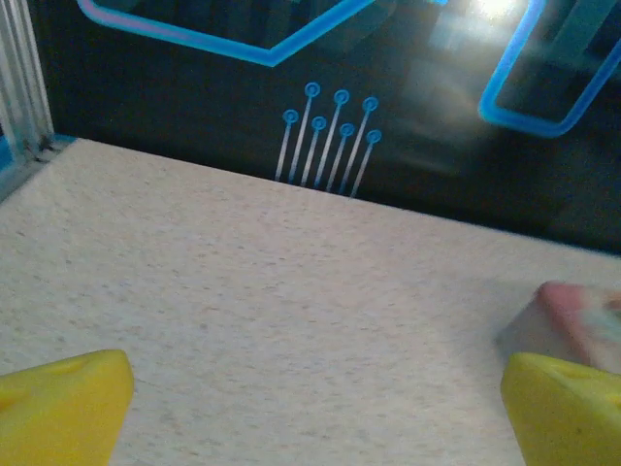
| farther one between the surface at column 536, row 319 and the surface at column 578, row 63 | the surface at column 578, row 63 |
| larger camera distance the surface at column 226, row 407 or the surface at column 506, row 421 | the surface at column 506, row 421 |
| extra camera distance the surface at column 225, row 181 compared to the surface at column 35, row 413 | 424 millimetres |
| the surface at column 64, row 337 z distance from camera | 284 millimetres |
| the surface at column 536, row 319 / the surface at column 506, row 421 distance | 91 millimetres |
